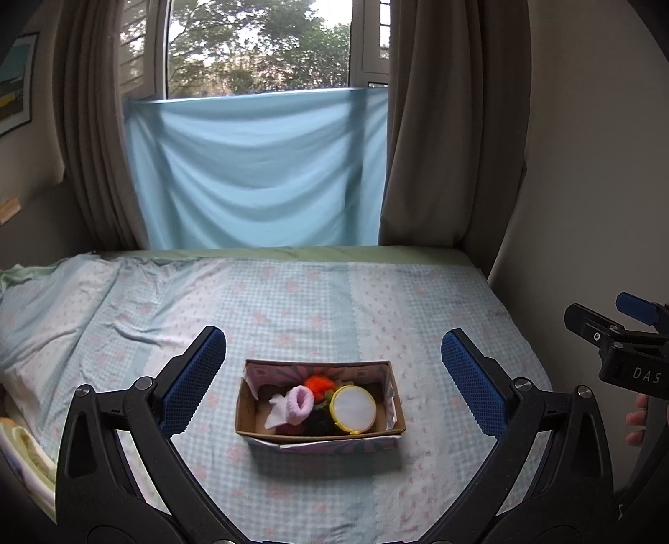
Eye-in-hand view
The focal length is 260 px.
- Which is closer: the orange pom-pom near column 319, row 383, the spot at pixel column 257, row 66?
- the orange pom-pom near column 319, row 383
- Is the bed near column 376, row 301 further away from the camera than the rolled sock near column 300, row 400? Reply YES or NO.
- YES
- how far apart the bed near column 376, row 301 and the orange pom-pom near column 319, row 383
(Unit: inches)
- 14.6 in
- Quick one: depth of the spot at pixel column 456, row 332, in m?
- 0.102 m
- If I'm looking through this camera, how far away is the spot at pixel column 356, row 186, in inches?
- 44.8 in
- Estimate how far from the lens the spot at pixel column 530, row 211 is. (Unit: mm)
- 792 mm
